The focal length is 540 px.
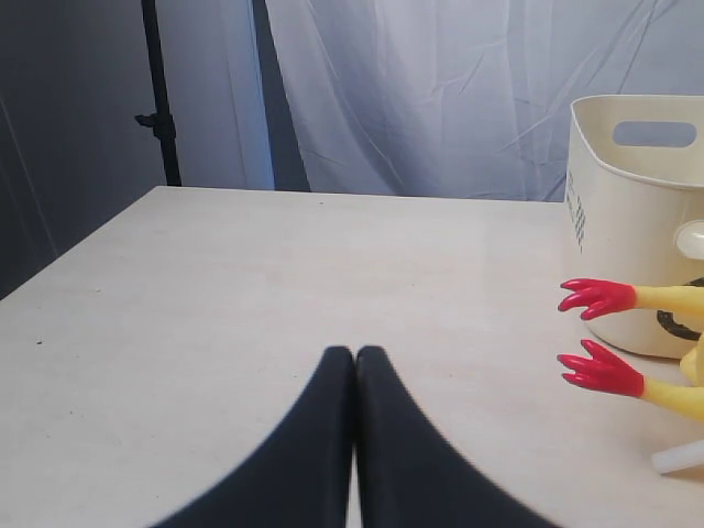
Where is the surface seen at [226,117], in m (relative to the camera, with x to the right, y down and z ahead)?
(-0.250, -0.245, 1.086)

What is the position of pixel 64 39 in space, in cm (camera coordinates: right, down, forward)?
(-59.9, -41.9, 114.4)

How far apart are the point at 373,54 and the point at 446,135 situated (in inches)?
6.57

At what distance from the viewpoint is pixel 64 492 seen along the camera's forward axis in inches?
12.82

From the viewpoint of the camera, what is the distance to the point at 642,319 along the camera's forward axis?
0.388 metres

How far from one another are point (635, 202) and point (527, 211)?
0.294 meters

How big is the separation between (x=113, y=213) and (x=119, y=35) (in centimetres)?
43.6

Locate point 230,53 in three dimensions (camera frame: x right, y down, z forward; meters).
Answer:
(-0.224, -0.347, 1.014)

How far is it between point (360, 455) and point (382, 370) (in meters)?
0.016

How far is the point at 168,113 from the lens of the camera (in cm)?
82.4

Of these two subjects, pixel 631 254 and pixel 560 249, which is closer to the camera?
pixel 631 254

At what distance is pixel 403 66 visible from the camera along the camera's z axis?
0.818 m

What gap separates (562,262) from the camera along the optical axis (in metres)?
0.537

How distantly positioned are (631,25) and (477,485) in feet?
2.505

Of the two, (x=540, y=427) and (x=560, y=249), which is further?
(x=560, y=249)

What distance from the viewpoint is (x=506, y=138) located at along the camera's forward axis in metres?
0.802

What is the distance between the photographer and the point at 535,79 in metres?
0.750

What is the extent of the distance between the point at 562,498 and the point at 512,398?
7.9 cm

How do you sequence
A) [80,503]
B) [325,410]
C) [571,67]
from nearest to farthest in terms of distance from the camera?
1. [325,410]
2. [80,503]
3. [571,67]

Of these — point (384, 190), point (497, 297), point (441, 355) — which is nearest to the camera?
point (441, 355)

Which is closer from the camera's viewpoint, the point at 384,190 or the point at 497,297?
the point at 497,297

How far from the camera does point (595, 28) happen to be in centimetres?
69.9

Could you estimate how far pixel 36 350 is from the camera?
0.447 metres
